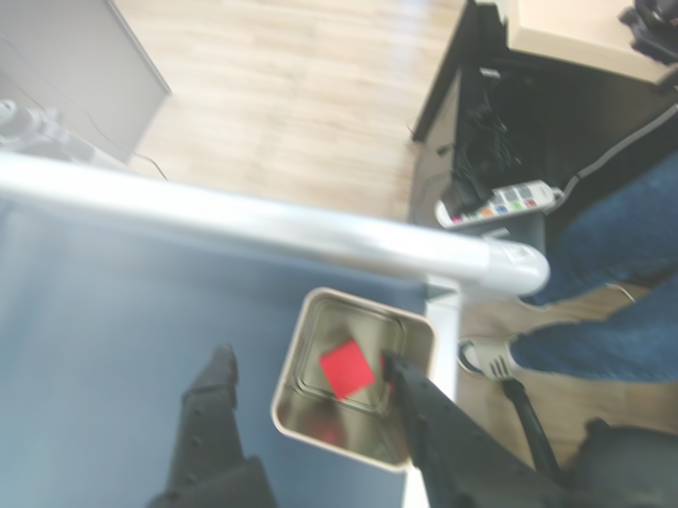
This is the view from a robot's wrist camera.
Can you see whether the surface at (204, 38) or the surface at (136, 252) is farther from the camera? The surface at (204, 38).
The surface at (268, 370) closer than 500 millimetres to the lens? Yes.
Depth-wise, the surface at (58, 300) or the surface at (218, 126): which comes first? The surface at (58, 300).
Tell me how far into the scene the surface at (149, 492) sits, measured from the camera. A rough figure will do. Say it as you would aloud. One hundred eighty-two millimetres.
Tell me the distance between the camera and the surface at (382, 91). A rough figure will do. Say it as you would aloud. One thousand twenty-two millimetres.
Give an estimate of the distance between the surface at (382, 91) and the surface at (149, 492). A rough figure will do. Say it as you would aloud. One thousand two hundred fourteen millimetres.
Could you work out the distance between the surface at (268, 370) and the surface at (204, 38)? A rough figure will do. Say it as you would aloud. One thousand three hundred eighty-six millimetres.
